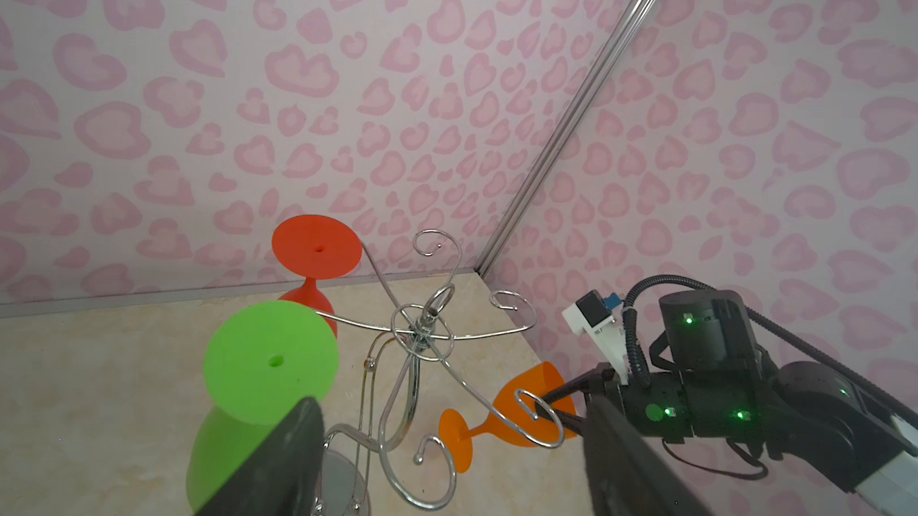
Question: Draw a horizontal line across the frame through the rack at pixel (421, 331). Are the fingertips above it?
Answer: no

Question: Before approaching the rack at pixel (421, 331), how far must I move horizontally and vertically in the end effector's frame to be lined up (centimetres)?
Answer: left 2.1 cm, then down 13.9 cm

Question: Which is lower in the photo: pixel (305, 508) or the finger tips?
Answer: pixel (305, 508)

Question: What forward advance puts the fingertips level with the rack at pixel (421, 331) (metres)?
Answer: around 0.172 m

